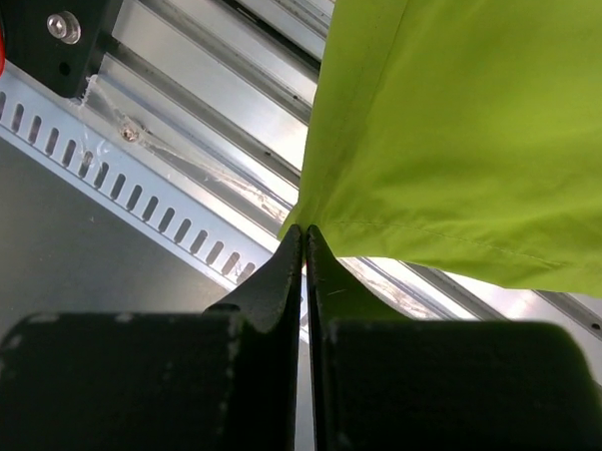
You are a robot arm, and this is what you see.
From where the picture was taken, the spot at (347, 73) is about 177 mm away.
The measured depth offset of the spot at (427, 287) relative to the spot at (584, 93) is 46 mm.
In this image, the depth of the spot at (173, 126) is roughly 203 mm.
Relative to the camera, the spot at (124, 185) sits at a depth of 222 mm.
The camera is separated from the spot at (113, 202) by 228 mm.
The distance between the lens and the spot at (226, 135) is 200 mm.
